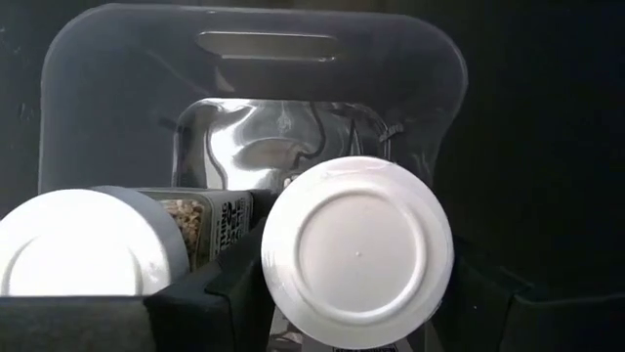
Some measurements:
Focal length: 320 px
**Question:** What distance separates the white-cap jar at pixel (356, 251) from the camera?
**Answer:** about 70 millimeters

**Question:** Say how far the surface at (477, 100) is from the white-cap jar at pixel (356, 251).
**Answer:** about 161 millimeters

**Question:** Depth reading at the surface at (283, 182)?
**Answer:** about 187 millimeters

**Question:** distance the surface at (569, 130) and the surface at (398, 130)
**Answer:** about 105 millimeters

